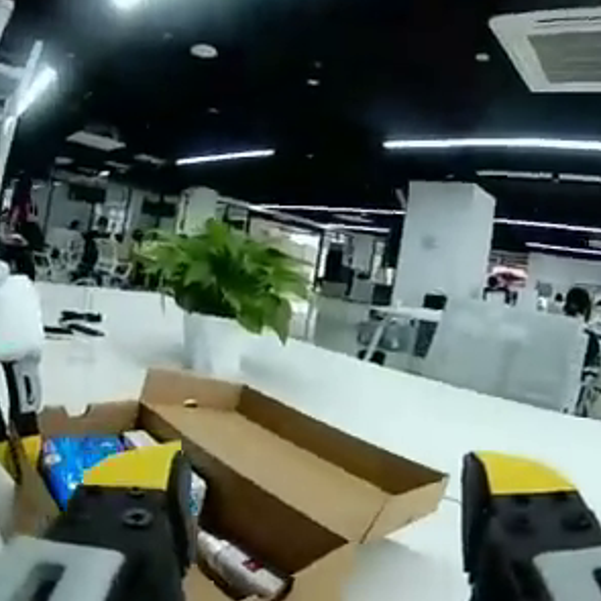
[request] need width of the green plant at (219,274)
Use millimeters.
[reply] around 184 millimeters
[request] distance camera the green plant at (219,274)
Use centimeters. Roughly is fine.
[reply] around 86 centimeters
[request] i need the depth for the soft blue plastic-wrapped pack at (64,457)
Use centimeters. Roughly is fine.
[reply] around 31 centimeters
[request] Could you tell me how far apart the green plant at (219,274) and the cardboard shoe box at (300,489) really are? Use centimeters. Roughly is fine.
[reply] around 59 centimeters
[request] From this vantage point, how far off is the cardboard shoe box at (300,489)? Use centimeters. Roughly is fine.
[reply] around 32 centimeters
